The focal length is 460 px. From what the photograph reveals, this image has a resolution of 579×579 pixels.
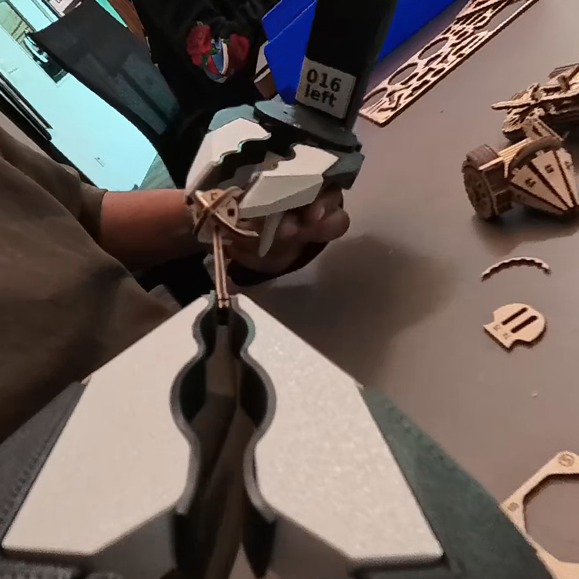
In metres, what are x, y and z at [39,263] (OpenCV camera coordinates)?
(-0.170, -0.017, 0.292)

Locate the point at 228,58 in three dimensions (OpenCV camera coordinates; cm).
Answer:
(-14.6, -49.2, 104.7)

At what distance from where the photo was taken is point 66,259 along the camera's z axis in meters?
0.315

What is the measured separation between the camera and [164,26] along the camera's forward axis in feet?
3.382

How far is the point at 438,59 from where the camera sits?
51.5 centimetres

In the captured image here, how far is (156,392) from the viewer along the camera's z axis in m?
0.088

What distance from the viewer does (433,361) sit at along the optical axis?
26.2 cm

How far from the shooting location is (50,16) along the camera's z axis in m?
4.740

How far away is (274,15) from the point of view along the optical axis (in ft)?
2.476

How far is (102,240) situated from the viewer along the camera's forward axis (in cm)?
44.7

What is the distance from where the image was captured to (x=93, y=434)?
76 millimetres
